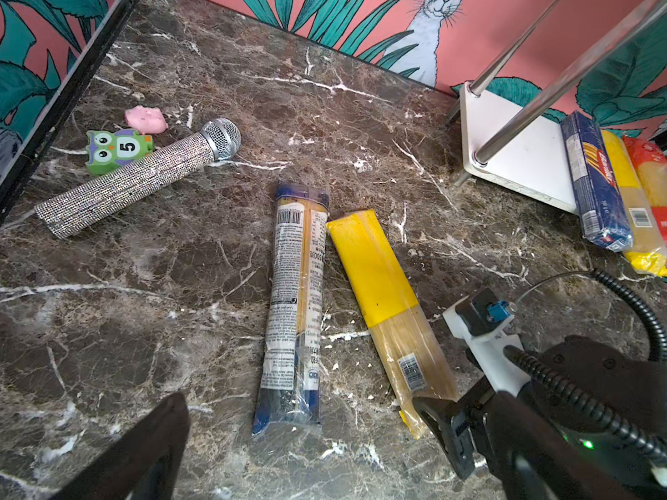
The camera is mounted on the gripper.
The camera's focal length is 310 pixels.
[request] Turning the photo 90 degrees so its left edge becomes the bottom, would the glittery microphone be above or below the gripper?
[reply] below
[request] Turning the photo upside down by flipping it top to bottom, on which side would the glittery microphone appear, right or left?
[reply] left
[request] If this photo were flipped vertically, which side would the owl toy be on, left or right?
[reply] left
[request] Where should a text box go to avoid covering the owl toy, right or left?
[reply] right
